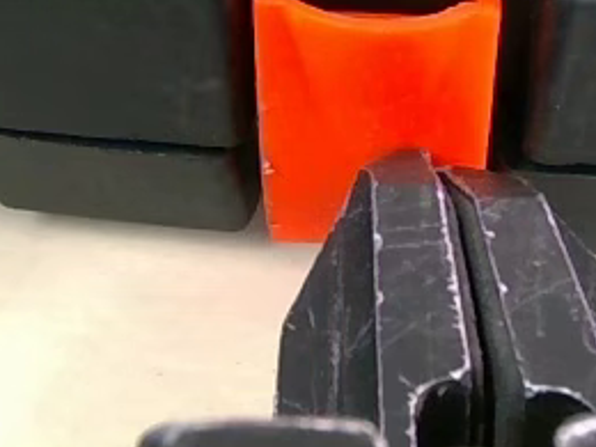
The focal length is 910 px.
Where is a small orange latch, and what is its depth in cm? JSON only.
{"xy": [372, 95], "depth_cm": 9.7}
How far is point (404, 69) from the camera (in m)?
0.10
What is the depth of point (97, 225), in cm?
14.5
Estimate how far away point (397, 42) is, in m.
0.10
